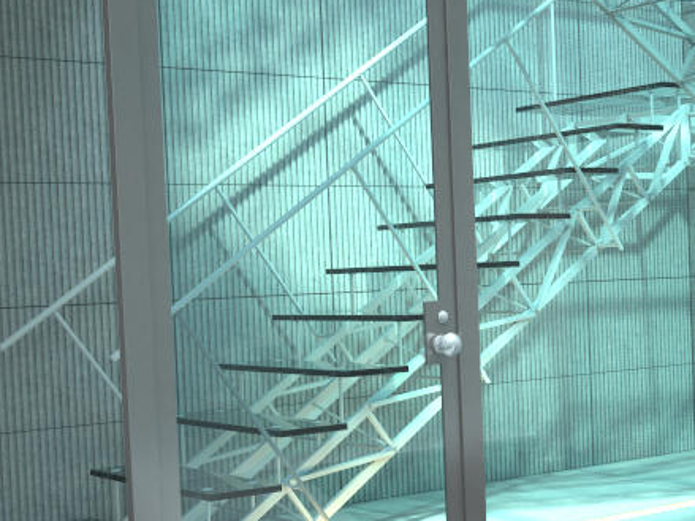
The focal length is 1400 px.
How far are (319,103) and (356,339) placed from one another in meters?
0.51

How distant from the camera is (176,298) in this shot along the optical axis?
9.24 feet

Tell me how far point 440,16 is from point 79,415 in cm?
221

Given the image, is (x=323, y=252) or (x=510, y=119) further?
(x=510, y=119)

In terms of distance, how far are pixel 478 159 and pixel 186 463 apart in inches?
38.8

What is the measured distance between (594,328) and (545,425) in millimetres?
282

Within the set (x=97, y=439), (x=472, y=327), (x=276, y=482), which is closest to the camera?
(x=276, y=482)

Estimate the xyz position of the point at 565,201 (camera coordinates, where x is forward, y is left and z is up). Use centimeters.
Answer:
(338, -53, 14)

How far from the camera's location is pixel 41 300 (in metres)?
4.73

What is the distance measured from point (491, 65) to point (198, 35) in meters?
0.75

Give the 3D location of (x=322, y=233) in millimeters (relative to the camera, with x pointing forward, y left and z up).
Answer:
(3003, 52, 56)

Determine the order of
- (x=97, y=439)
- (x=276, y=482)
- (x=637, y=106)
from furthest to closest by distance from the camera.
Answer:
(x=97, y=439), (x=637, y=106), (x=276, y=482)

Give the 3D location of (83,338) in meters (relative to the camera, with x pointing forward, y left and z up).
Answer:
(4.80, 0.88, -0.26)

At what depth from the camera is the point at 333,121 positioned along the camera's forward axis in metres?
3.03

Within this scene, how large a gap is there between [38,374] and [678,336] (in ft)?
7.17

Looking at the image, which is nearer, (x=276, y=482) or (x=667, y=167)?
(x=276, y=482)

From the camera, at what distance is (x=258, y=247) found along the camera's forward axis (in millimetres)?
2920

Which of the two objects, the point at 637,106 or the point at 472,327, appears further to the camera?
the point at 637,106

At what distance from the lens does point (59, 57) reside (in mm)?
4794

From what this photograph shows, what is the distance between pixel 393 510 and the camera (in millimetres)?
3080

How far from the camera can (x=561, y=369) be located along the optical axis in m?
3.36

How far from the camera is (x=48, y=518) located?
471 cm

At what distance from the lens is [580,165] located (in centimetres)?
341
